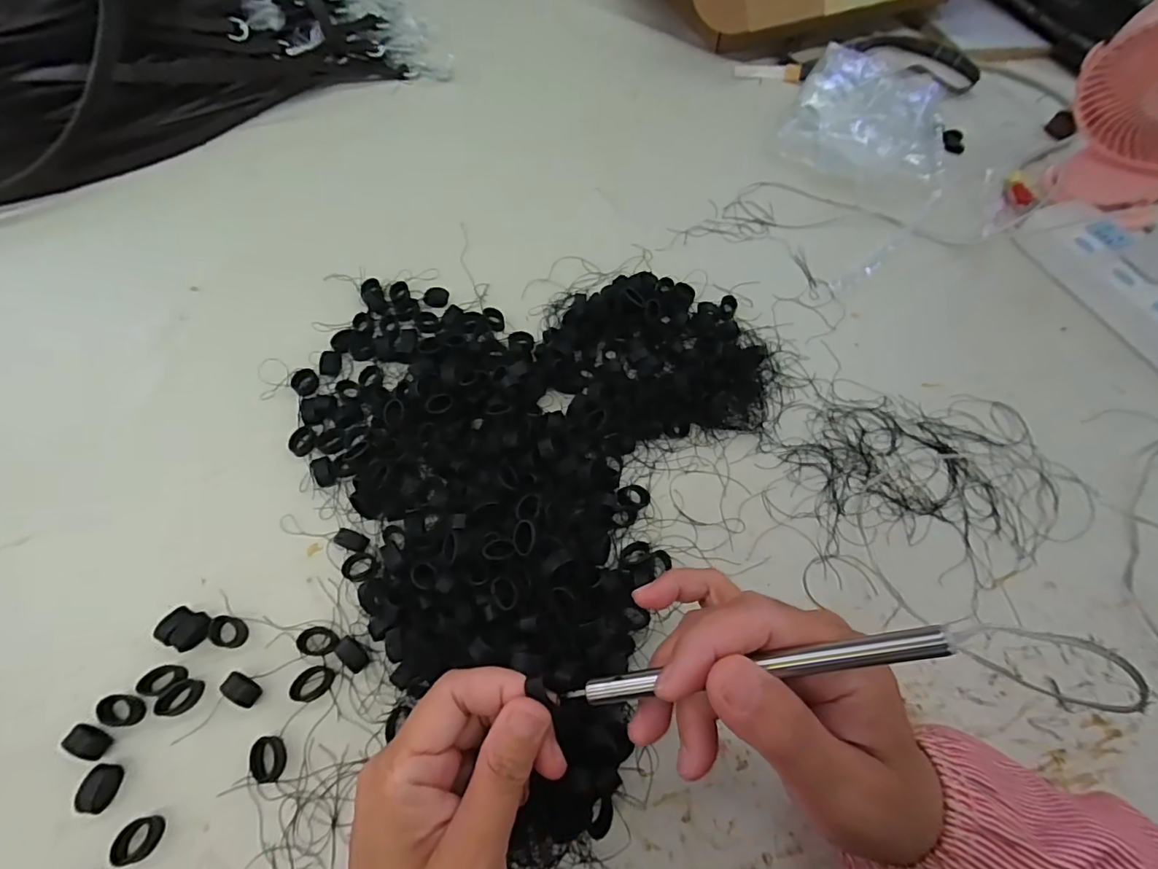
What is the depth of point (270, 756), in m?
0.261
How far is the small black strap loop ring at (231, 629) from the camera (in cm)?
29.2
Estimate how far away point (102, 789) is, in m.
0.246
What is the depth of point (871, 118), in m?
0.510
